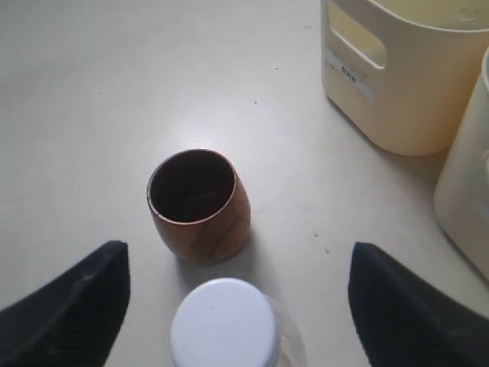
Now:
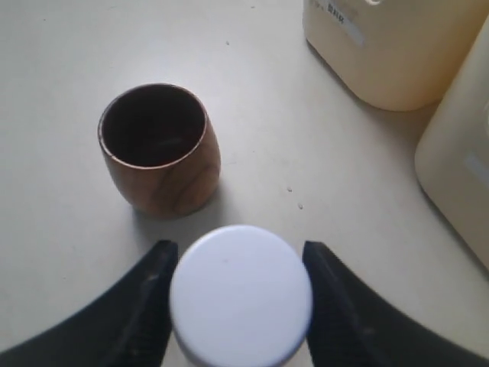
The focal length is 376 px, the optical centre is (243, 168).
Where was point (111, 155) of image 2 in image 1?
[158, 214]
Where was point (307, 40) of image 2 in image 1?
[327, 96]
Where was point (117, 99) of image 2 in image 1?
[161, 165]
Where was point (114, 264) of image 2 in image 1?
[162, 308]
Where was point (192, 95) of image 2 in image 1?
[224, 157]
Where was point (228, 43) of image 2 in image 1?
[255, 102]
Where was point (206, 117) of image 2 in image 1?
[236, 176]
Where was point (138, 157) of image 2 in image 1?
[180, 212]
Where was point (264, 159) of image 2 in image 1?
[291, 207]
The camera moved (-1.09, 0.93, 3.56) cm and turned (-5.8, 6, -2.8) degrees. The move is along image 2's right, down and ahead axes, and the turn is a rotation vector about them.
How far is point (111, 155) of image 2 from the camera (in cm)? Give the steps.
Match in image 1: (158, 214)
Lens distortion: small
Corrected for the turn = (158, 214) rotated by (5.8, -6, 2.8) degrees = (115, 171)
Disparity in y = 171 − 155 = 16 px
Pixels from centre = 171 − 168 = 3 px
Depth = (focal length × move down − pixels from centre × move ahead) / disparity = (376 × 0.93 − 3 × 3.56) / 16 = (349.68 − 10.68) / 16 = 339 / 16 = 21.2 cm
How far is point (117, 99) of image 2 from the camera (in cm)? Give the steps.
Match in image 1: (161, 165)
Lens distortion: small
Corrected for the turn = (161, 165) rotated by (5.8, -6, 2.8) degrees = (119, 121)
Disparity in y = 121 − 99 = 22 px
Pixels from centre = 121 − 168 = -47 px
Depth = (focal length × move down − pixels from centre × move ahead) / disparity = (376 × 0.93 − (-47) × 3.56) / 22 = (349.68 − (-167.32)) / 22 = 517 / 22 = 23.5 cm
